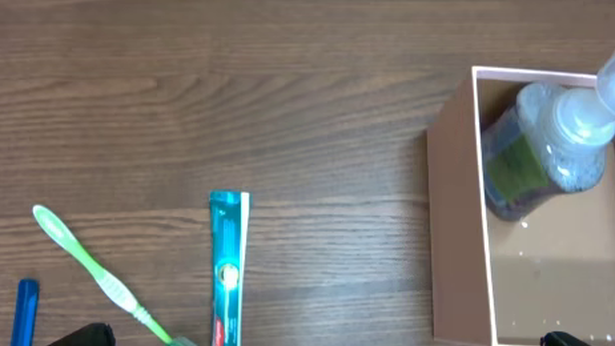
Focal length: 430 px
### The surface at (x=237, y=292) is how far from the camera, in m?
I'd say 0.324 meters.

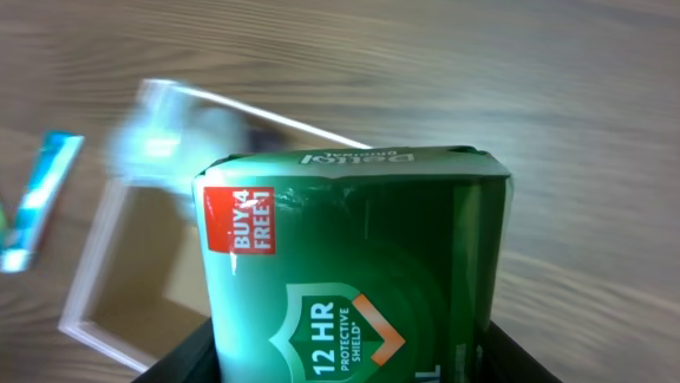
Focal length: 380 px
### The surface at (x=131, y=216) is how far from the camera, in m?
I'd say 0.290 meters.

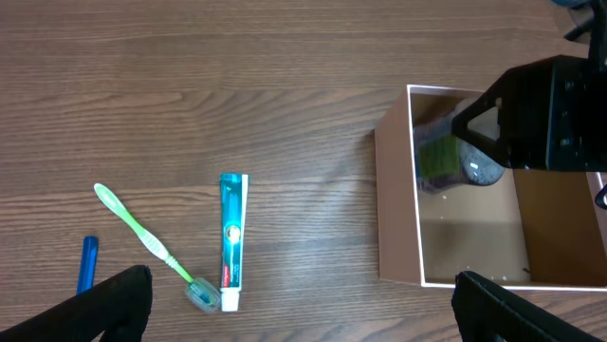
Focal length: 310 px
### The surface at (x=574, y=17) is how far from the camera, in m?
I'd say 0.185 meters.

